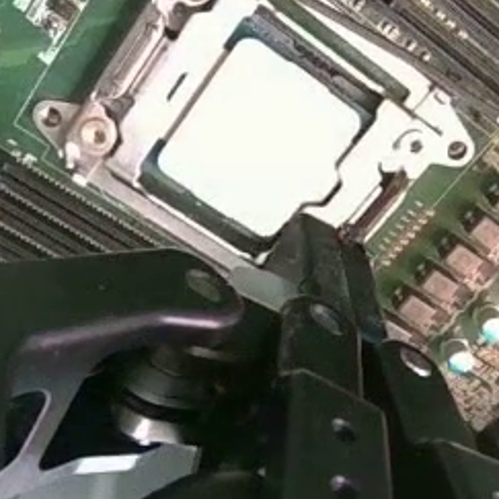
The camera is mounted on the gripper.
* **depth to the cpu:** 21.4 cm
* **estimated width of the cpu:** 4.4 cm
